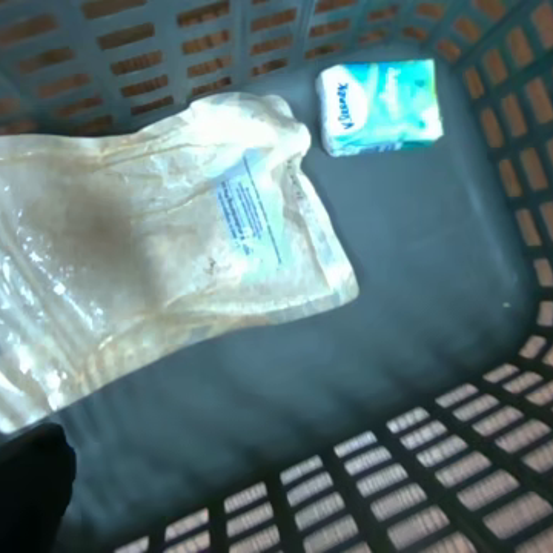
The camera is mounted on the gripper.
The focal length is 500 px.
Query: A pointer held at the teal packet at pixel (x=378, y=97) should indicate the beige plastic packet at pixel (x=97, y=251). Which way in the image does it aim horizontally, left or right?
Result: left
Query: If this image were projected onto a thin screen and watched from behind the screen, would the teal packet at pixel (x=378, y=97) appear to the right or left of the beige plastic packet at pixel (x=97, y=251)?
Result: left
